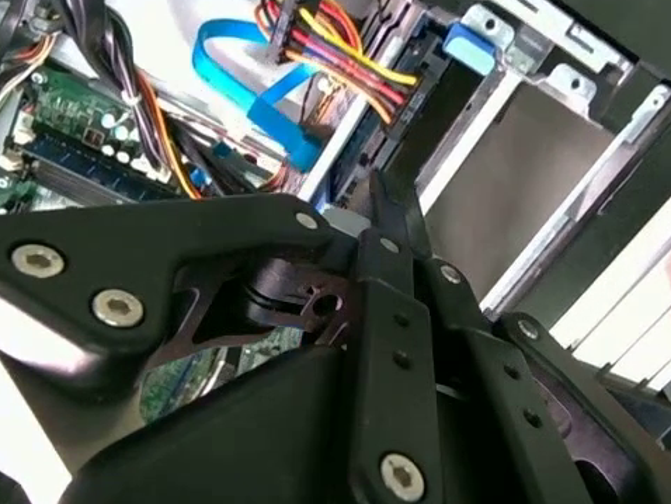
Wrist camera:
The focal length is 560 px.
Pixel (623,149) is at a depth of 18.4 centimeters.
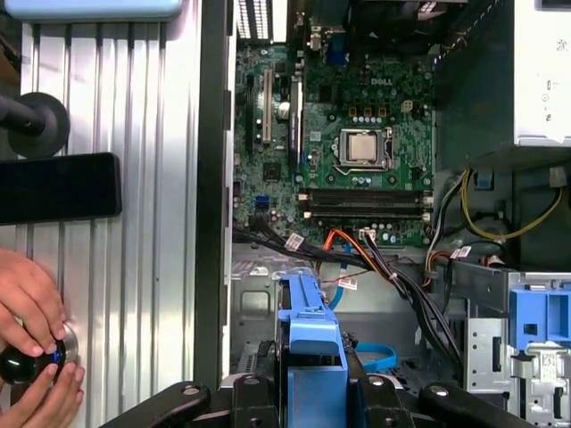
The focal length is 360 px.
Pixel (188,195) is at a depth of 44.3 centimeters.
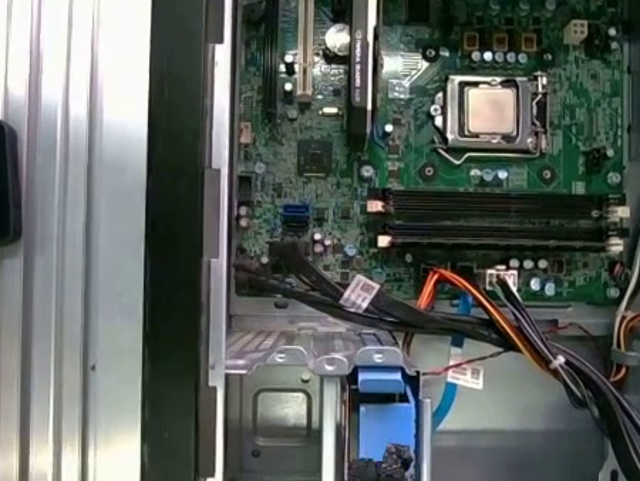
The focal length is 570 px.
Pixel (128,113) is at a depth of 37.3 centimeters.
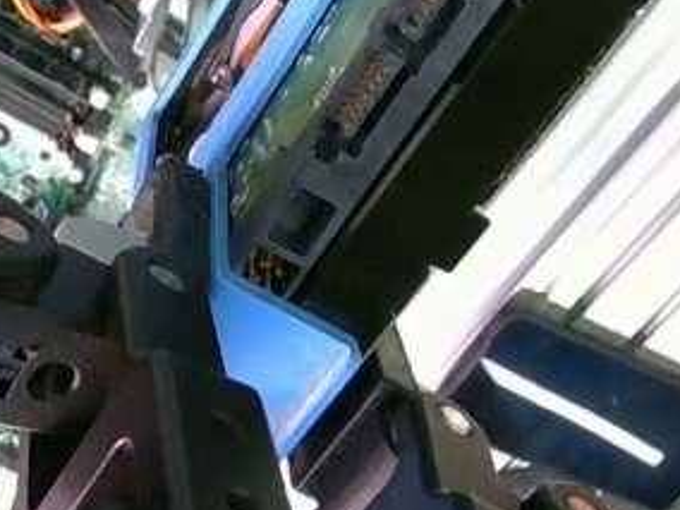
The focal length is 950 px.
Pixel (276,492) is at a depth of 8.7 centimeters.
